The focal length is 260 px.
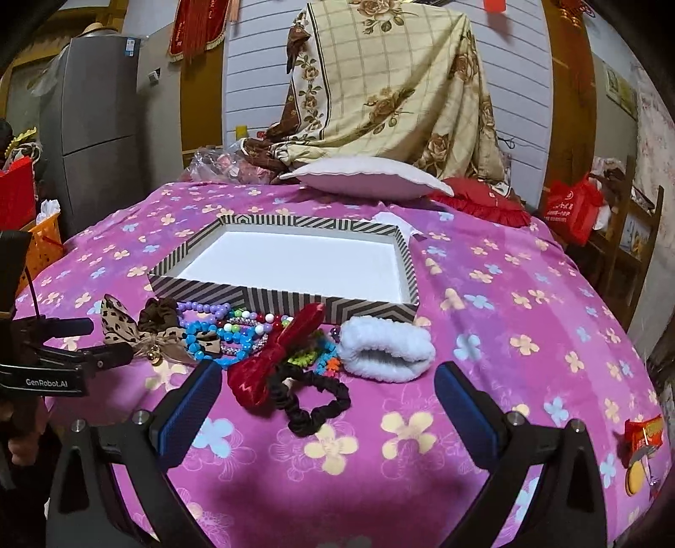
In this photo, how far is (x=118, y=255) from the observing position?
15.90 inches

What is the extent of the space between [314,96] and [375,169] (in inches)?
27.41

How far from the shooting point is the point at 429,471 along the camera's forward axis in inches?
5.52

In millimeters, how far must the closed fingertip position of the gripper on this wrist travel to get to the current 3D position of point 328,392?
90

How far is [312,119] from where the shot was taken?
1.010m

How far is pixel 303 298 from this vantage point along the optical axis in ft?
0.839

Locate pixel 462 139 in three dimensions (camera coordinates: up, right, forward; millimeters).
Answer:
(617, 565, 830)

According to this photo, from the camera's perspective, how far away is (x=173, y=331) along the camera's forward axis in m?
0.219

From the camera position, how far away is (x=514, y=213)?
23.51 inches

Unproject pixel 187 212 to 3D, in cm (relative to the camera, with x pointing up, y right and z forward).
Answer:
(20.1, -36.5, 59.4)

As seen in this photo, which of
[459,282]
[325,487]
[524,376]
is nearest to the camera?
[325,487]

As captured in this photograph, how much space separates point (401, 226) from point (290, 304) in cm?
29.1

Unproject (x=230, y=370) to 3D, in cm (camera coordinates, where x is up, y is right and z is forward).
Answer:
(-7.2, -8.3, 20.6)

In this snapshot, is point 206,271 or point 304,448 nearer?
point 304,448

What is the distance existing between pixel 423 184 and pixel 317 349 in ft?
1.688

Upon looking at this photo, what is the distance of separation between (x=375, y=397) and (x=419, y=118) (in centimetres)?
98.4

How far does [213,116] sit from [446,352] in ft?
5.225

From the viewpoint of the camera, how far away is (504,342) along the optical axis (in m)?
0.248

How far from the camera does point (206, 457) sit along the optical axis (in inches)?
5.71

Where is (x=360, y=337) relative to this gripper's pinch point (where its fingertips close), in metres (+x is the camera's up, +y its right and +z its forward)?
(-0.002, 0.026, 0.069)

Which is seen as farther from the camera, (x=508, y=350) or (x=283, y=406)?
(x=508, y=350)

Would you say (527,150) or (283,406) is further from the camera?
(527,150)

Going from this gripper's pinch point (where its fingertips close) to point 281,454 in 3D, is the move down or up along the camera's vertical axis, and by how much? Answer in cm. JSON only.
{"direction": "down", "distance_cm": 8.3}

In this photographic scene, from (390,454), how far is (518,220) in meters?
0.762

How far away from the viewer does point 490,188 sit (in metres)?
0.662

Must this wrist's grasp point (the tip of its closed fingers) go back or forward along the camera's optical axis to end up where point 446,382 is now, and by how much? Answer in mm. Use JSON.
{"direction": "back", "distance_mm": 34}

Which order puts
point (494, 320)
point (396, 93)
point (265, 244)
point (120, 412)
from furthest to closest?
point (396, 93) → point (265, 244) → point (494, 320) → point (120, 412)
